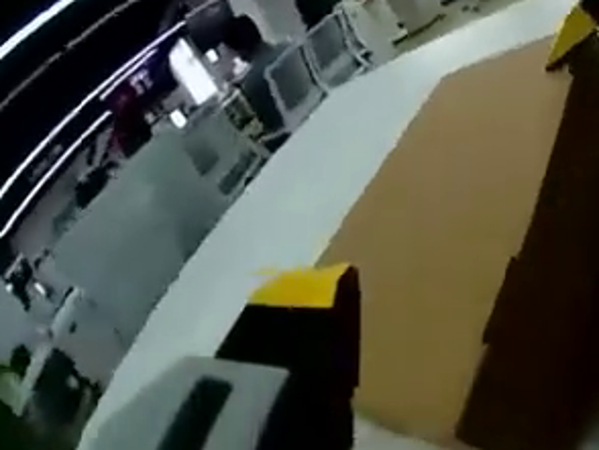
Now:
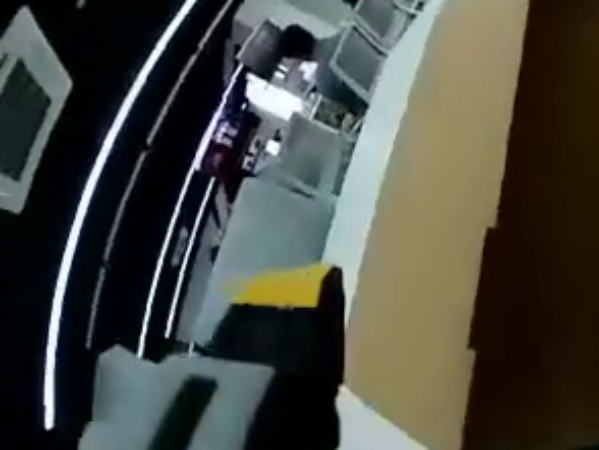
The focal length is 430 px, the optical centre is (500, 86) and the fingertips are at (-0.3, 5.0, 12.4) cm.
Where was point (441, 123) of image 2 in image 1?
[447, 167]
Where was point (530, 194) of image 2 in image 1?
[544, 243]
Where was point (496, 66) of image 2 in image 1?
[529, 141]
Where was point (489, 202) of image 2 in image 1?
[515, 238]
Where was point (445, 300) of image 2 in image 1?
[458, 307]
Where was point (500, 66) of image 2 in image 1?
[534, 142]
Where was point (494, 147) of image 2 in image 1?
[525, 200]
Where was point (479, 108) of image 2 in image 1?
[507, 168]
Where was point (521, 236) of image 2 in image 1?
[533, 270]
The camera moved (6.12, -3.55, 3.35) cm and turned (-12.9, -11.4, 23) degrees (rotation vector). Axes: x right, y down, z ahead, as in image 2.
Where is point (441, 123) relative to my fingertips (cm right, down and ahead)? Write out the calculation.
In image 1: (447, 167)
Lens distortion: small
With the camera's turn undone = (447, 167) rotated by (12.9, 11.4, -23) degrees = (547, 69)
Disparity in x = 547 - 441 = 106 px
Pixels from centre = 547 - 500 = 47 px
Depth = (focal length · move right - pixels from centre · move ahead) / disparity = (430 · 6.12 - 47 · 3.35) / 106 = (2631.6 - 157.45) / 106 = 2474.15 / 106 = 23.3 cm
Right of the camera = (x - centre x) · depth / focal length = (441 - 500) · 23.3 / 430 = -3.2 cm
Down from the camera = (y - centre y) · depth / focal length = (123 - 86) · 23.3 / 430 = 2.0 cm
Offset = (right, down, depth) - fingertips = (-3.2, 2.0, 23.3) - (-0.3, 5.0, 12.4) = (-2.9, -3.0, 10.9) cm
Between the fingers? no
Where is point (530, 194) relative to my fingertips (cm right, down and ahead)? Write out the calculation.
In image 1: (544, 243)
Lens distortion: small
With the camera's turn undone = (544, 243) rotated by (12.9, 11.4, -23) degrees = (667, 101)
Disparity in x = 667 - 530 = 137 px
Pixels from centre = 667 - 500 = 167 px
Depth = (focal length · move right - pixels from centre · move ahead) / disparity = (430 · 6.12 - 167 · 3.35) / 137 = (2631.6 - 559.45) / 137 = 2072.15 / 137 = 15.1 cm
Right of the camera = (x - centre x) · depth / focal length = (530 - 500) · 15.1 / 430 = 1.1 cm
Down from the camera = (y - centre y) · depth / focal length = (194 - 86) · 15.1 / 430 = 3.8 cm
Offset = (right, down, depth) - fingertips = (1.1, 3.8, 15.1) - (-0.3, 5.0, 12.4) = (1.4, -1.2, 2.7) cm
Between the fingers? no
